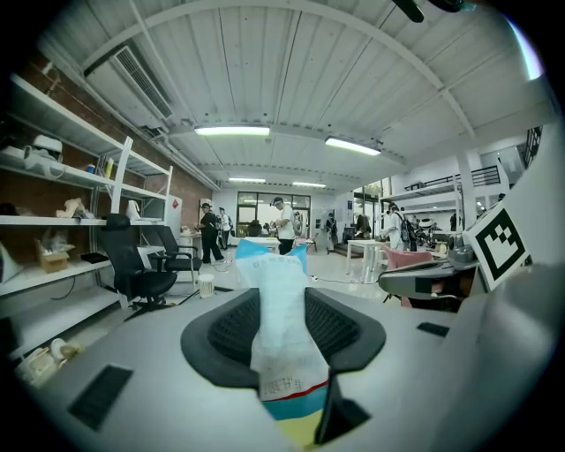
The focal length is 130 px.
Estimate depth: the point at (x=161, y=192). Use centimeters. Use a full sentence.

From the lens, the point at (x=161, y=192) is about 203.1 centimeters away.

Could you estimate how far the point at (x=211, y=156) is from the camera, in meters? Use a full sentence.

The point at (x=211, y=156) sits 3.487 meters from the camera.

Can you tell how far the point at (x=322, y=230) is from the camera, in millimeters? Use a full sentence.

The point at (x=322, y=230) has a depth from the camera of 5477 millimeters.

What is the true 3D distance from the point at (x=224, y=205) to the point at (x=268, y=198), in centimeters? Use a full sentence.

The actual distance between the point at (x=224, y=205) and the point at (x=268, y=198) is close to 186.9 centimeters.

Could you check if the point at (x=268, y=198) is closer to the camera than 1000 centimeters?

yes

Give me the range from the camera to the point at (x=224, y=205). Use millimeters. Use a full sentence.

From the viewpoint of this photo, the point at (x=224, y=205) is 5319 millimeters away.

